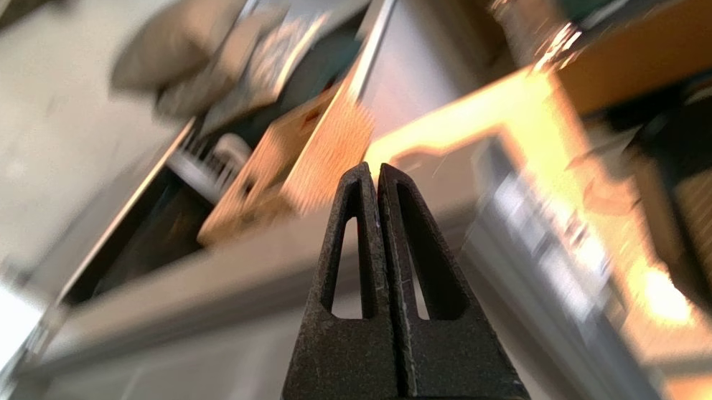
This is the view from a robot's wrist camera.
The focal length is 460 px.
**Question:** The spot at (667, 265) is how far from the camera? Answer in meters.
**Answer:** about 0.501 m

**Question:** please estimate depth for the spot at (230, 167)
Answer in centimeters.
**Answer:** about 108.4 cm

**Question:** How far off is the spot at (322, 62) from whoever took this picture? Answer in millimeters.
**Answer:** about 1401 mm

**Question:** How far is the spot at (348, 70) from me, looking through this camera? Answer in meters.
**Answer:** about 1.365 m

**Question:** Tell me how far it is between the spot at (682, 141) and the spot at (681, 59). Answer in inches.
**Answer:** about 5.1 in

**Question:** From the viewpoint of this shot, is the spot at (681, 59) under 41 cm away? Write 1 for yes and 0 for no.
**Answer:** 0

